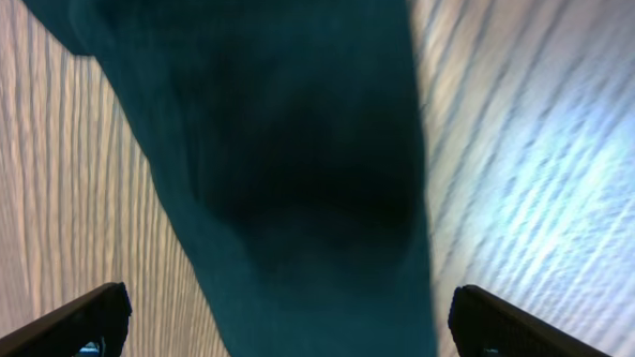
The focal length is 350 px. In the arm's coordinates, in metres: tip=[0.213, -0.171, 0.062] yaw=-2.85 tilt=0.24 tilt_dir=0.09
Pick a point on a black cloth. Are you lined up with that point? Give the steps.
Black cloth: pixel (260, 71)
Going straight down, the gripper lands at: (325, 195)
Offset right in the picture ≈ -0.030 m
Offset up in the picture ≈ 0.054 m
Picture right, in the arm's axes = (cos(yaw), sin(yaw)) = (cos(-2.85), sin(-2.85)) = (-0.958, -0.287)
Picture up, in the arm's axes = (-sin(yaw), cos(yaw)) = (0.287, -0.958)
Move = offset right · picture right + offset up · picture up = -0.030 · (-0.958, -0.287) + 0.054 · (0.287, -0.958) = (0.044, -0.043) m
New position = tip + move = (0.213, -0.171) + (0.044, -0.043) = (0.257, -0.214) m
Length of the move = √(0.044² + (-0.043)²) = 0.062 m
Lined up (within 0.02 m)? 0.062 ≥ 0.02, so no
